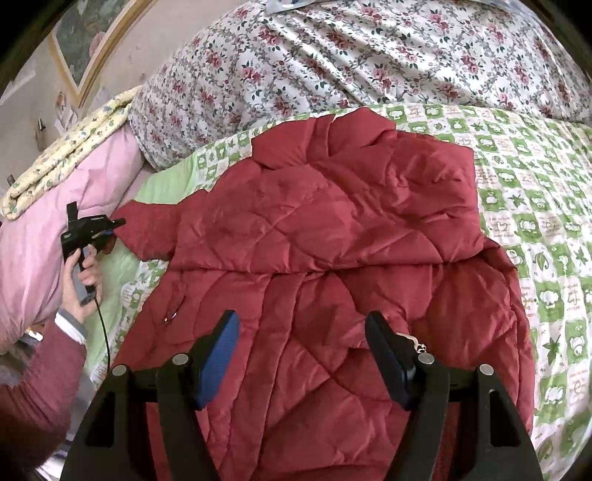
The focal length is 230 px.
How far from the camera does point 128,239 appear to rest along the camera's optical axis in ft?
1.287

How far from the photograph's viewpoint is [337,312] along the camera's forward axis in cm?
18.7

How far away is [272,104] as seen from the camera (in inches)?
17.58

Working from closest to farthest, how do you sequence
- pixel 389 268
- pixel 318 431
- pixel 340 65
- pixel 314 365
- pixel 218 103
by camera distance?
pixel 318 431 < pixel 314 365 < pixel 389 268 < pixel 340 65 < pixel 218 103

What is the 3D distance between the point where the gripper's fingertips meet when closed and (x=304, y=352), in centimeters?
7.1

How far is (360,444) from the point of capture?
0.364ft

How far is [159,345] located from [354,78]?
584 mm

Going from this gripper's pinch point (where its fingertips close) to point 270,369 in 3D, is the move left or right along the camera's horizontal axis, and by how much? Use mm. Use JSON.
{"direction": "left", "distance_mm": 28}

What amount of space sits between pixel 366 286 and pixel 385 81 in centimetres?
42.7

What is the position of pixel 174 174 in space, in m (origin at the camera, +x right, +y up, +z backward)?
(-0.422, 0.264, -0.649)

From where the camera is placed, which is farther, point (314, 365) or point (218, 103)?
point (218, 103)

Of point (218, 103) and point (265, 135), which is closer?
point (265, 135)

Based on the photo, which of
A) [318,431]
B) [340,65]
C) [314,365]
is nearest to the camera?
[318,431]

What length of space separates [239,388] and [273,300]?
0.096m

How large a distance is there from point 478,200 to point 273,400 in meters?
0.326

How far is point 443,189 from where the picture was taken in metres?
0.197

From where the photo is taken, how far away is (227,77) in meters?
0.398

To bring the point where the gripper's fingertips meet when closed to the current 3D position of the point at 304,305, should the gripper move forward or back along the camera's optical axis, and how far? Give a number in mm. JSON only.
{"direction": "forward", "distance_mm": 80}

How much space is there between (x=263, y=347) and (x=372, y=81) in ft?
1.638

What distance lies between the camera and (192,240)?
31.2cm

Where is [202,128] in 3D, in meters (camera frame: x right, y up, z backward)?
(-0.278, 0.355, -0.533)

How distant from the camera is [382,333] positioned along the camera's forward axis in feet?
0.295

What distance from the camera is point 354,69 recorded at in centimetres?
33.8

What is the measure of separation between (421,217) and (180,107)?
2.138ft

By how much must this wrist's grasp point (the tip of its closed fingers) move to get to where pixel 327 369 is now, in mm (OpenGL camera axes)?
(21, -56, -35)

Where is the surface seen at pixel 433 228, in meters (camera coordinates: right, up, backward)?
(0.124, 0.023, -0.185)

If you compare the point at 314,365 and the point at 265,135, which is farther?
the point at 265,135
